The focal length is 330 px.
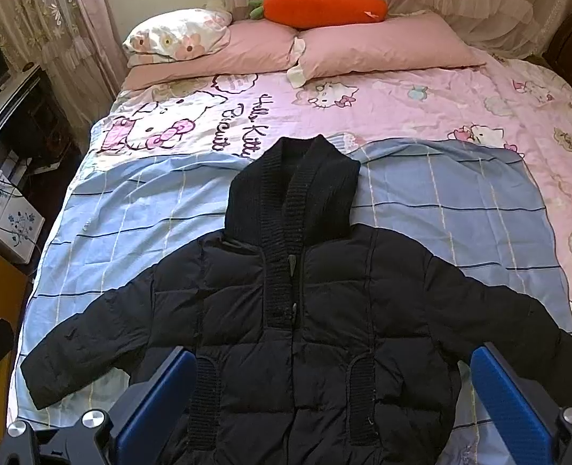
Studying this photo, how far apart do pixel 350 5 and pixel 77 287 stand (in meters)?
1.289

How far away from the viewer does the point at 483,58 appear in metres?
0.992

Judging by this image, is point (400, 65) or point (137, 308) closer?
point (137, 308)

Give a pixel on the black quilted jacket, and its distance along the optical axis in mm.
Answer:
(309,334), 557 mm

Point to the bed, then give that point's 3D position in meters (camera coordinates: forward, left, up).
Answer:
[501, 206], at (0.663, -0.507, 0.071)

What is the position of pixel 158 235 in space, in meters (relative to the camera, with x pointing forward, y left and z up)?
(0.722, 0.295, -0.004)

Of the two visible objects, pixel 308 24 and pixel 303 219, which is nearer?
pixel 303 219

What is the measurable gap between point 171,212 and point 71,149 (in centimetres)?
151.4

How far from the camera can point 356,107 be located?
908mm

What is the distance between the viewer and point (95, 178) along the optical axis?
86.0cm

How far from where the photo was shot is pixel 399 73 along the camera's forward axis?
3.224ft

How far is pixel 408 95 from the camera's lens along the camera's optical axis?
36.21 inches

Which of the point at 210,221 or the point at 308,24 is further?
the point at 308,24

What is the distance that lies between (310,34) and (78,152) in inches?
61.57

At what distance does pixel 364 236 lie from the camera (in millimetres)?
629

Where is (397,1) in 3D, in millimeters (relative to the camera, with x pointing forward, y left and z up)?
(1073, -415, 978)

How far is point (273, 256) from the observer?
632mm

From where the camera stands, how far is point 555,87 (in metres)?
0.925

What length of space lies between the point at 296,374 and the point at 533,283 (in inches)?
20.72
